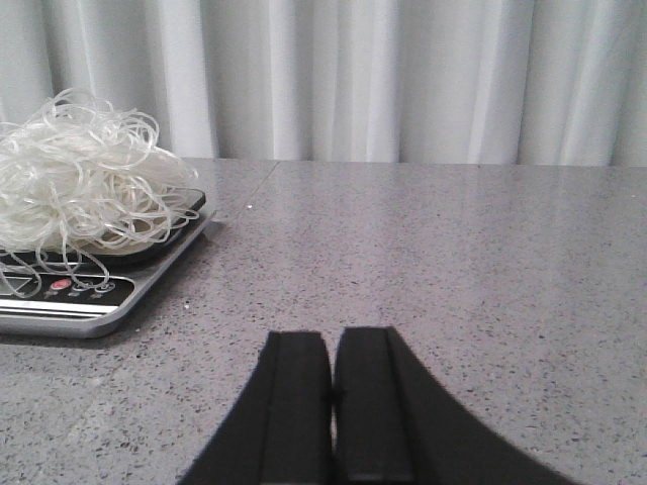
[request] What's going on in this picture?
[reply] A tangled heap of thin, off-white strands sits on a dark and silver device at the left of a speckled grey surface, with a pale curtain-like backdrop behind and dark gripper fingers in the foreground.
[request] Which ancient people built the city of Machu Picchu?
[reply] The Inca built Machu Picchu in the 15th century.
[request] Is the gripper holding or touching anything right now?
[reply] No, nothing that I can see
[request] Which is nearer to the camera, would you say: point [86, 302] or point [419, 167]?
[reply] Point [86, 302]
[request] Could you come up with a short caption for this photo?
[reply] Pale strands piled on a scale
